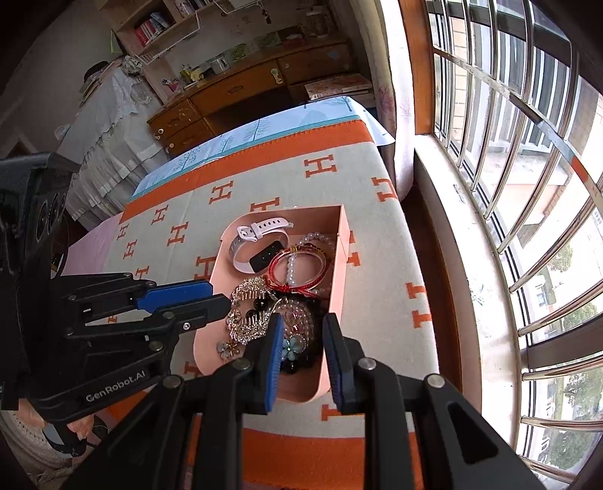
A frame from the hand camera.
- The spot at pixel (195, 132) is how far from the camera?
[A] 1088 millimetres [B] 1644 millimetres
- A
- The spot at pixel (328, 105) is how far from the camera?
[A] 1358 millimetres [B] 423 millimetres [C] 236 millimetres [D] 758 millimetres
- B
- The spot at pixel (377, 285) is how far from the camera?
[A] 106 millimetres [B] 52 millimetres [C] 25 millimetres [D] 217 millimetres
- D
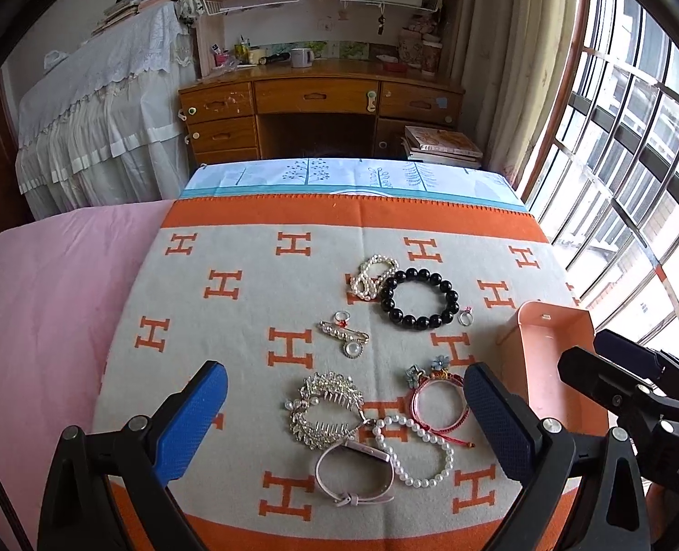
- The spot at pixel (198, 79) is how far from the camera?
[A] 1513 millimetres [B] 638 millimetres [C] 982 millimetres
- C
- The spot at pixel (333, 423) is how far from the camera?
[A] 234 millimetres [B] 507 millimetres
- A
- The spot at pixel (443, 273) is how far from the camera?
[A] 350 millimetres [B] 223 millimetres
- A
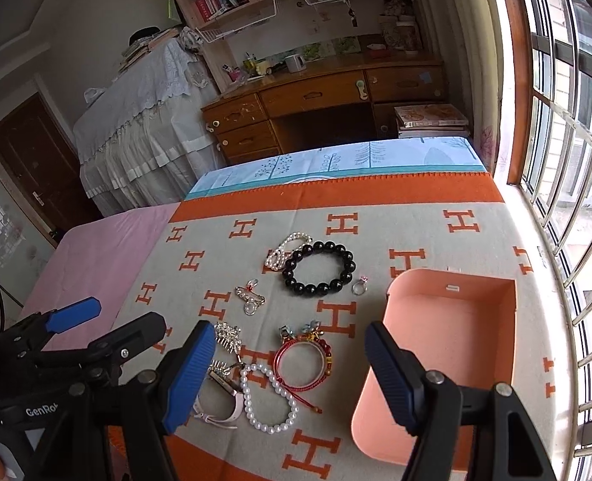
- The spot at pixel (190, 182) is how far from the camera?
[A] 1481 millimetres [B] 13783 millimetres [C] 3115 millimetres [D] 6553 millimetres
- A
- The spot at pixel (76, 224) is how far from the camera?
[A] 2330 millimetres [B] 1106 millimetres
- A
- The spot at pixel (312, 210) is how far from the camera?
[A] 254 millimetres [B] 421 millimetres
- B
